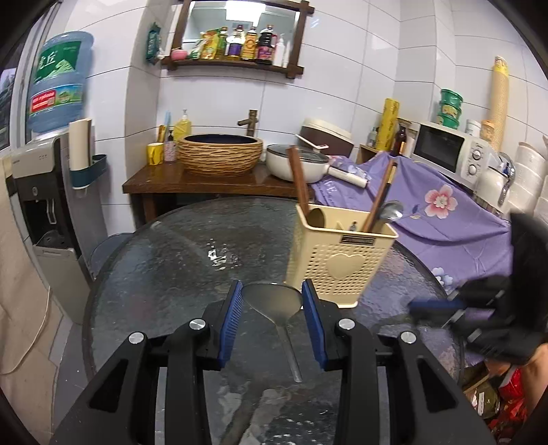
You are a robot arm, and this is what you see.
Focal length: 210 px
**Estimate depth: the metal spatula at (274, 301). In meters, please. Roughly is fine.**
~0.13m.

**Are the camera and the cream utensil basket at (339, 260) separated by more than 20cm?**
Yep.

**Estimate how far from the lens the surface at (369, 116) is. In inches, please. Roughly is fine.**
~46in.

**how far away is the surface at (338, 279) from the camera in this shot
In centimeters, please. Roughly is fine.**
~30cm.

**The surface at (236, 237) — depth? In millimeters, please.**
~490mm.

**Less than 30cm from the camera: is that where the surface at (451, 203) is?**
Nope.

